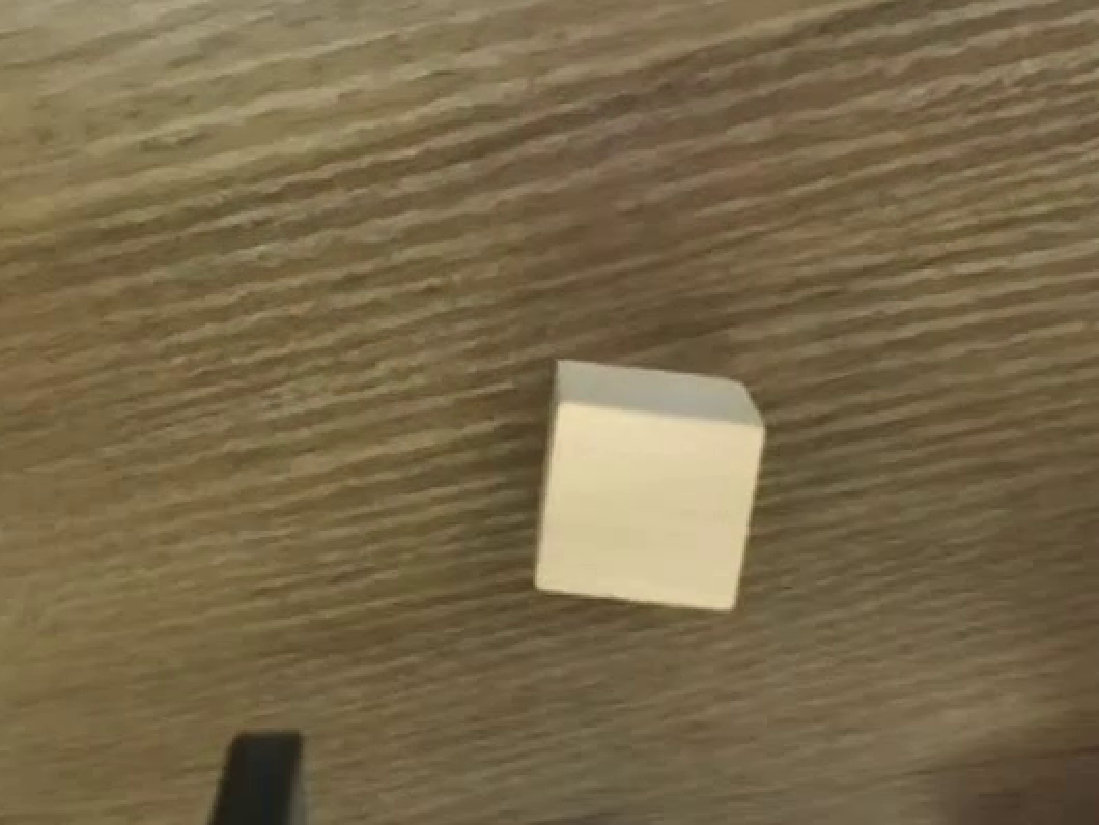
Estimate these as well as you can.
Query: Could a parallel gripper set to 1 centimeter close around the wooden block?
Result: no
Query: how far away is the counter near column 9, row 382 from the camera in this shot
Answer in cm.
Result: 25.7 centimeters
